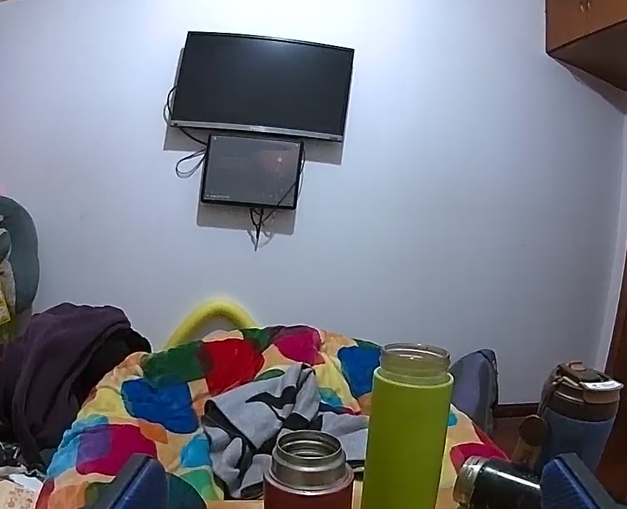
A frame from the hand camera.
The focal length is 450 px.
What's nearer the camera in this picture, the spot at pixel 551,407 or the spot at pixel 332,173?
The spot at pixel 551,407 is nearer.
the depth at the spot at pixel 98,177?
Around 1.83 m.
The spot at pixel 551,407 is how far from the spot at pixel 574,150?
~2.37 m
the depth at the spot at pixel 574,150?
Its depth is about 2.23 m.
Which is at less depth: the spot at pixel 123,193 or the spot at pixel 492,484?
Closer: the spot at pixel 492,484
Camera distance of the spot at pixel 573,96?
Roughly 2.21 m from the viewpoint.
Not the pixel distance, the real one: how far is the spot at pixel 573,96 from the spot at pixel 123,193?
~2.44 m
